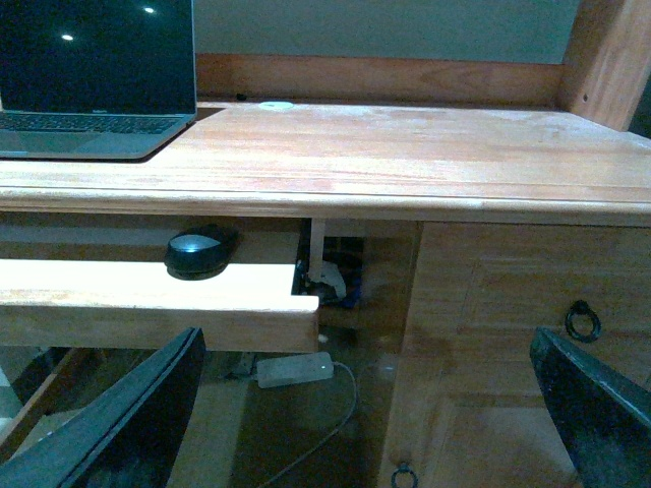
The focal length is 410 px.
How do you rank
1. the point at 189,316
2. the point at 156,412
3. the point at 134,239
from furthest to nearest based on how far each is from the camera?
the point at 134,239, the point at 189,316, the point at 156,412

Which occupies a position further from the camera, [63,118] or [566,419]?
[63,118]

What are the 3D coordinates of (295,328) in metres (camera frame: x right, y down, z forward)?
(-0.023, 0.060, 0.304)

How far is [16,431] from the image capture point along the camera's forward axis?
880 mm

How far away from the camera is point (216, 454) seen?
3.010 feet

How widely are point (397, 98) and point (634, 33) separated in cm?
37.8

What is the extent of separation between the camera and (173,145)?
0.491 meters

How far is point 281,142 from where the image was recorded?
51.6 centimetres

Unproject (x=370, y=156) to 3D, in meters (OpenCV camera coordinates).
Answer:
(0.053, -0.109, 0.478)

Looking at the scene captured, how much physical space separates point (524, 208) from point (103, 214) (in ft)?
1.320

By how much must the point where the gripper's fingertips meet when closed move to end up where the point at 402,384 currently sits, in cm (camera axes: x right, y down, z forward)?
(8.9, 15.0, 41.2)

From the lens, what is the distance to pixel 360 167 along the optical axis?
0.438 m

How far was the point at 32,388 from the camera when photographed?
0.974 m

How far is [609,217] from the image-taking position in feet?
1.229

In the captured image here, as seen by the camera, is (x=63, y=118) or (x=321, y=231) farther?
(x=63, y=118)

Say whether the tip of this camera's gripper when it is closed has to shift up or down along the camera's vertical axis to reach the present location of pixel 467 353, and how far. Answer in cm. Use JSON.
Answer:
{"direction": "down", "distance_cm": 10.2}

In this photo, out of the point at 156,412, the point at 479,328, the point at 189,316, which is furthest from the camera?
the point at 479,328

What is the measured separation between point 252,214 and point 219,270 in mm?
60

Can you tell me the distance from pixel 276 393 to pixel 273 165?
30.84 inches

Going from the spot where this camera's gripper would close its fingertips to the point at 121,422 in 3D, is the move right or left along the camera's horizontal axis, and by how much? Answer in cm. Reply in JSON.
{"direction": "left", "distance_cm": 4.2}

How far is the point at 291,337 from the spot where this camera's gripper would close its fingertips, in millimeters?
215

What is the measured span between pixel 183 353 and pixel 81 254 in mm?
320

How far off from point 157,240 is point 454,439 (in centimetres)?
48.4

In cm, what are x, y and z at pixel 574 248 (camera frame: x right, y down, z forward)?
(24.7, 0.0, 40.0)

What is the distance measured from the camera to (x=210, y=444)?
3.074 ft

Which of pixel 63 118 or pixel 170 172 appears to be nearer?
pixel 170 172

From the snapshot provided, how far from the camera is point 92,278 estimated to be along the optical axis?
1.072 feet
